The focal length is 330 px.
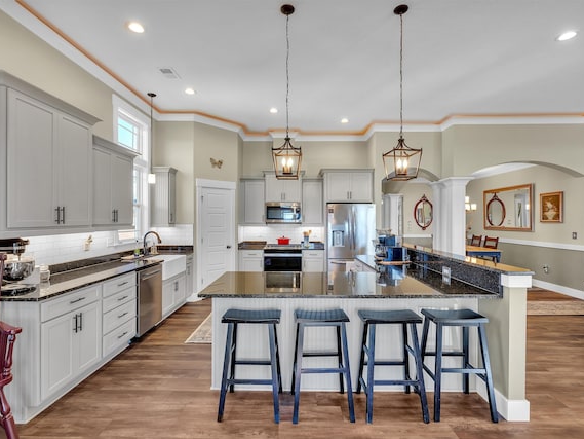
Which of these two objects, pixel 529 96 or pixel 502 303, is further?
pixel 529 96

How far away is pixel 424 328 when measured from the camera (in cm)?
256

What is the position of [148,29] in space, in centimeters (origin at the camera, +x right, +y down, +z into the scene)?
(-141, -186, 318)

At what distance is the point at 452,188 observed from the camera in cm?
568

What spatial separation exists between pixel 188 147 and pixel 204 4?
9.81 feet

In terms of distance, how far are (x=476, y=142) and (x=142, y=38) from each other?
5.26 meters

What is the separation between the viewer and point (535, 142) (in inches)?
220

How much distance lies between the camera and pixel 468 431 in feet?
7.21

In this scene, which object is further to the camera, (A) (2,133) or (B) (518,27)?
(B) (518,27)

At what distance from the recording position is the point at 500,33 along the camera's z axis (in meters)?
3.20

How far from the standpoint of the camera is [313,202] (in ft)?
20.9

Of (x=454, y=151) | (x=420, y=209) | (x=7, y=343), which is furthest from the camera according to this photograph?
(x=420, y=209)

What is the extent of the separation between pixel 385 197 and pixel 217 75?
6424 millimetres

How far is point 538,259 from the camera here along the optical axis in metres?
6.84

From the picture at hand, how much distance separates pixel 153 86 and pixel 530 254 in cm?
803

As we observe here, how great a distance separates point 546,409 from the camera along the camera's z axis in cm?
245

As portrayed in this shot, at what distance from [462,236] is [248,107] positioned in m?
4.21

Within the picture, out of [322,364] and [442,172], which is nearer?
[322,364]

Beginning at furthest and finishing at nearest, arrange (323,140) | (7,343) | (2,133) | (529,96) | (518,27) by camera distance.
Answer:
(323,140), (529,96), (518,27), (2,133), (7,343)

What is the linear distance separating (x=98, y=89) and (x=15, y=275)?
8.30 ft

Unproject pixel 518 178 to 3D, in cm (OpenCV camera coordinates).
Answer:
(526, -95, 754)

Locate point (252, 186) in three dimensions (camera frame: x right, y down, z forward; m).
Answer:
(-0.77, -0.65, 6.45)

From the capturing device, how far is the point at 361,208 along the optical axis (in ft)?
19.3
